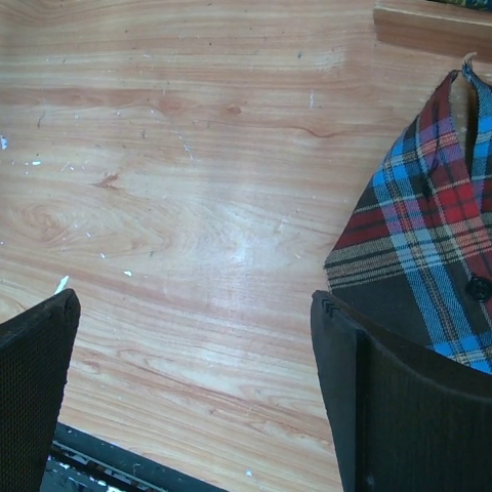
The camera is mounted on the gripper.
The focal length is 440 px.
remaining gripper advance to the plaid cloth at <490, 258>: 59 millimeters
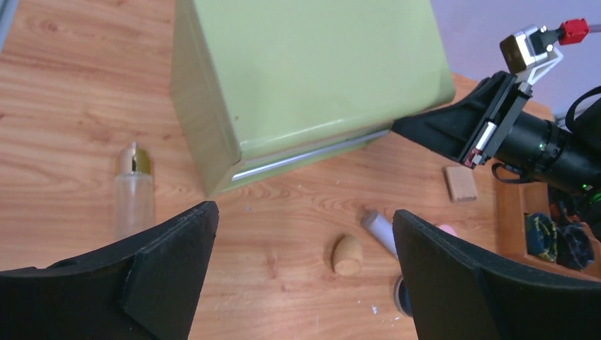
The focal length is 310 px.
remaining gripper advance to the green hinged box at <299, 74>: 146 millimeters
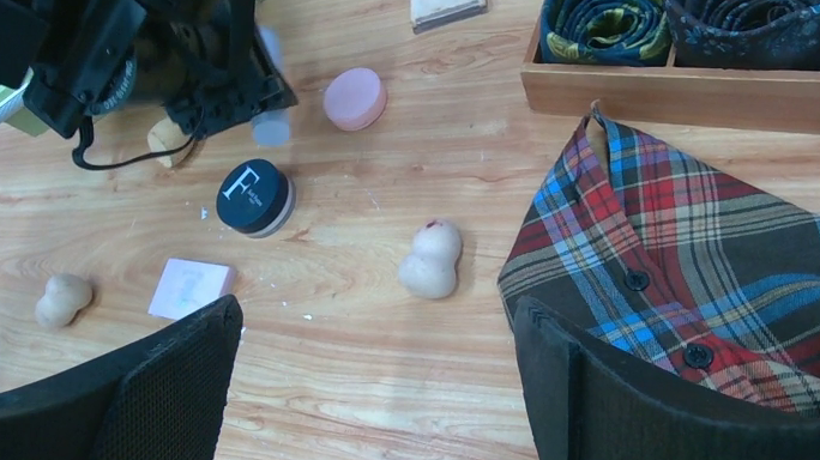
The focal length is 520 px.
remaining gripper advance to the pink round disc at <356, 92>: 296 millimeters
